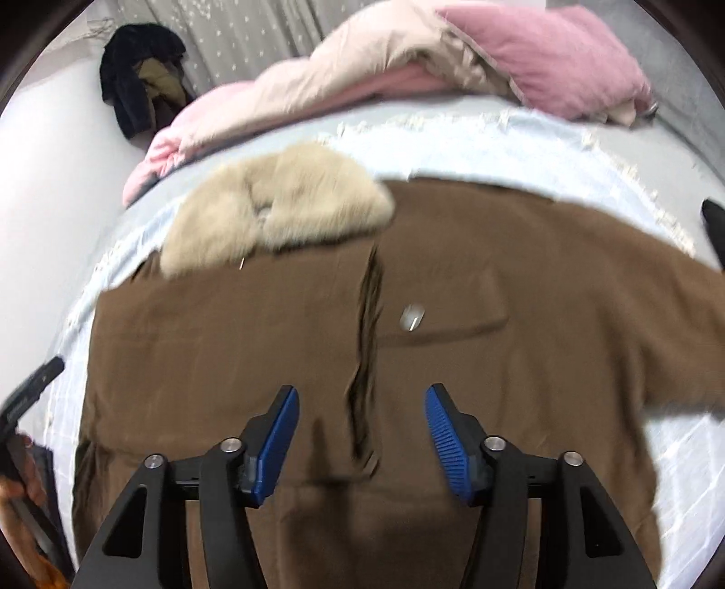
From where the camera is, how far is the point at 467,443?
7.6 cm

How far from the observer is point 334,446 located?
0.15 metres

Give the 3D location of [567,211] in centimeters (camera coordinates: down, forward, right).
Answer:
(-8.9, 17.7, 17.2)

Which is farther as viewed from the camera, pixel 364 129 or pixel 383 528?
pixel 364 129

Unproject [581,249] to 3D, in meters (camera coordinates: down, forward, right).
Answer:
(-0.051, 0.160, 0.166)

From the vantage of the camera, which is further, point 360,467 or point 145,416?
point 145,416

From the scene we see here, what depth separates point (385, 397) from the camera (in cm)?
15.8

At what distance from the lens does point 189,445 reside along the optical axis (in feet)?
0.55

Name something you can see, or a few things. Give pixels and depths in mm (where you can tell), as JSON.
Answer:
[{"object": "large brown coat", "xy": [453, 290], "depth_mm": 183}, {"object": "white wall", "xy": [50, 181]}, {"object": "cream fur collar", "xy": [277, 204], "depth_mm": 254}, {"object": "pale blue sheet", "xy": [521, 150], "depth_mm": 295}]

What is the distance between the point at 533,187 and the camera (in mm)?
247

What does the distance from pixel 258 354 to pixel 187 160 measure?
0.73m

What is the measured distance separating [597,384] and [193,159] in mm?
901

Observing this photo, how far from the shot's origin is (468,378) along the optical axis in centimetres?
15.2

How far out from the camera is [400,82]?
1.460 ft

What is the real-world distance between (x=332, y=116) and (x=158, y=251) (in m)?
0.45

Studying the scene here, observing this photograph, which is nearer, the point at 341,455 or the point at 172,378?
the point at 341,455

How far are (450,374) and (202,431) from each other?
179 mm

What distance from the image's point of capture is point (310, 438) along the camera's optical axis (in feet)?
0.51
